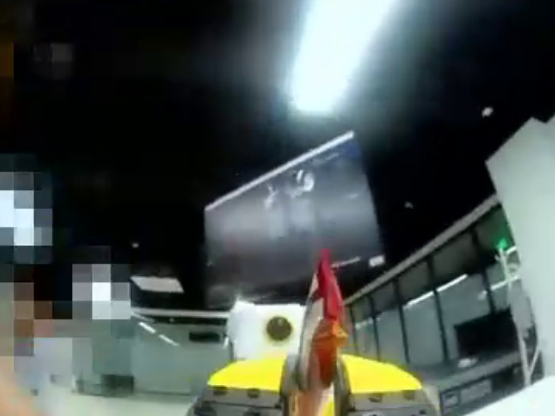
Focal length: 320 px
I need to know which of point (500,395) and point (260,168) is farther from the camera. Tell me briefly.
Of the pair point (500,395) and point (260,168), the one farther out is point (260,168).

I need to know which of point (151,39) and point (306,373) is farther from the camera. Tell me briefly.
Of the pair point (151,39) and point (306,373), the one farther out is point (151,39).

I need to know which of point (551,278) and point (294,11) is farther from the camera. Tell me briefly.
Of the pair point (551,278) and point (294,11), the one farther out is point (551,278).

Length of the straight line joining point (551,278) and point (306,373)? Tell me briefly.
The Euclidean distance from point (551,278) to point (306,373) measures 2.78 metres.

how far away is point (205,69) from the camera in this shot
Tell me briefly.
From the viewpoint of this photo, point (205,69) is 1.91 metres away.

